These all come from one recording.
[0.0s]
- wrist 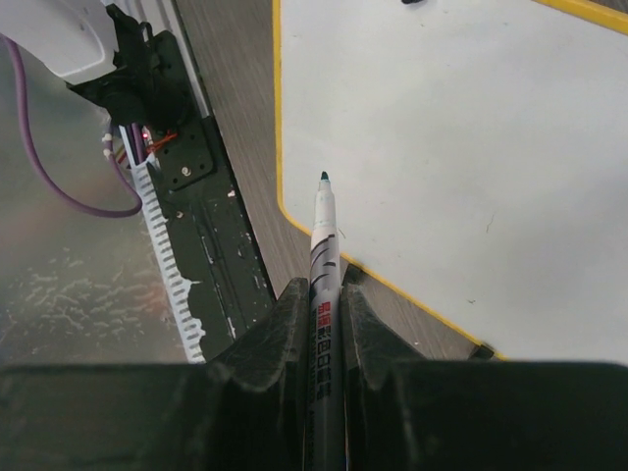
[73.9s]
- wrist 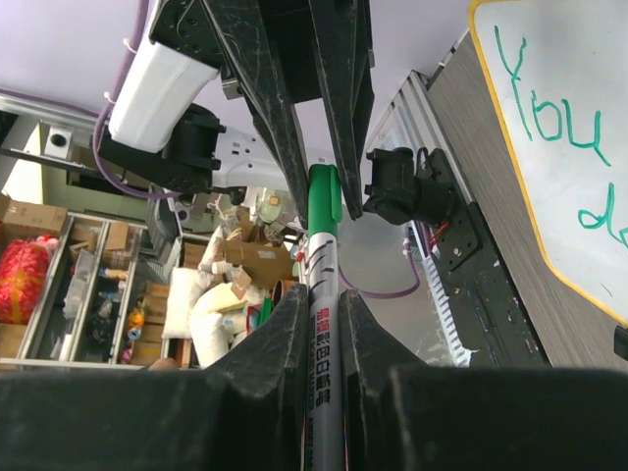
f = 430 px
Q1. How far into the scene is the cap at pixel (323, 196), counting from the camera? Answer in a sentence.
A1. Looking through the camera, the cap at pixel (323, 196) is about 166 millimetres away.

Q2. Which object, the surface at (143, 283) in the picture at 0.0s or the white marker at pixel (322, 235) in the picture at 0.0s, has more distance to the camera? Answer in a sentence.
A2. Of the surface at (143, 283) in the picture at 0.0s and the white marker at pixel (322, 235) in the picture at 0.0s, the one farther from the camera is the surface at (143, 283) in the picture at 0.0s.

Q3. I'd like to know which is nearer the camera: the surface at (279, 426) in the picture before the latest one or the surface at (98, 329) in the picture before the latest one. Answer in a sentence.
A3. Between the surface at (279, 426) in the picture before the latest one and the surface at (98, 329) in the picture before the latest one, the one more in the foreground is the surface at (279, 426) in the picture before the latest one.

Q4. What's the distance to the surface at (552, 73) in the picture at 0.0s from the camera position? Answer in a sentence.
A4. Seen from the camera, the surface at (552, 73) in the picture at 0.0s lies at a depth of 203 millimetres.

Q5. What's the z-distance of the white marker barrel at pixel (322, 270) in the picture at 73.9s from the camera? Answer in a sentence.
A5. In camera coordinates, the white marker barrel at pixel (322, 270) in the picture at 73.9s has a depth of 141 millimetres.

